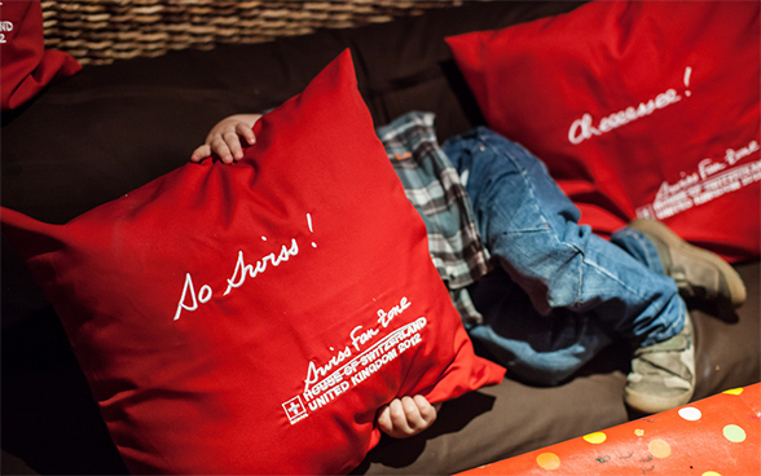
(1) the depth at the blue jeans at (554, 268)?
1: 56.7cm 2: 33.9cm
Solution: 1
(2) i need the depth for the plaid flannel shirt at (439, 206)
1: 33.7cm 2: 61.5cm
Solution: 2
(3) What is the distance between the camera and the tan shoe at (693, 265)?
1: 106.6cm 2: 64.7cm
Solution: 2
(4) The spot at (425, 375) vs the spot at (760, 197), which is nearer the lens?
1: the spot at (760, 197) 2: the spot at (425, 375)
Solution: 2
